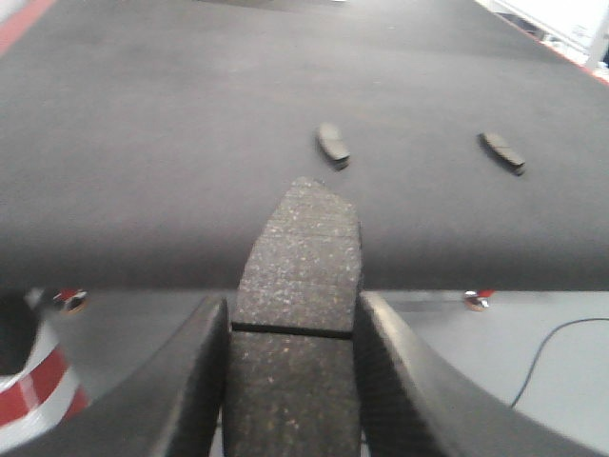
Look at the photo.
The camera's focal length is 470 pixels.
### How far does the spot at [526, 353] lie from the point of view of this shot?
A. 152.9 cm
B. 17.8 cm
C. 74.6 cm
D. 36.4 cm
A

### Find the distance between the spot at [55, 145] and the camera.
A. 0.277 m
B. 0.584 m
B

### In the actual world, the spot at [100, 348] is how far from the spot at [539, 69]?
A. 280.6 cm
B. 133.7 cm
B

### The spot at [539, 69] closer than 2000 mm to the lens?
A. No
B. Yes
B

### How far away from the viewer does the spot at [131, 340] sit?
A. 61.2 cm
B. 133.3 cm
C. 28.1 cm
B

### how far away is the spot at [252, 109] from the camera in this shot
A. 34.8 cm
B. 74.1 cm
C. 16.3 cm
B

